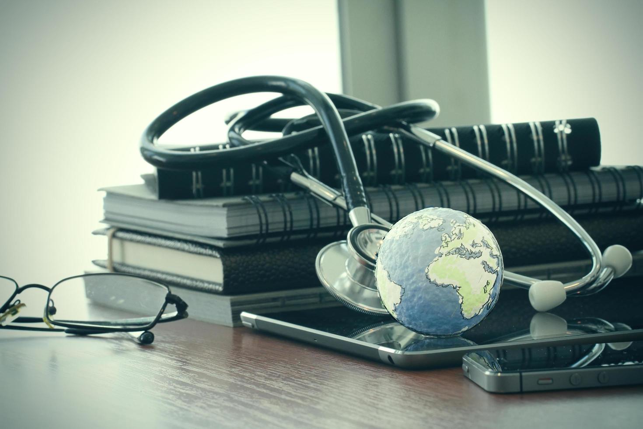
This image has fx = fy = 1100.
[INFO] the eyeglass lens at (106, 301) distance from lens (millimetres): 575
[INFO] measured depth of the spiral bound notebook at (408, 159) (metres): 0.571
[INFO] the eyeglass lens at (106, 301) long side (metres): 0.057
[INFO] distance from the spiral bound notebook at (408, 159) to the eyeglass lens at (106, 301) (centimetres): 17.4
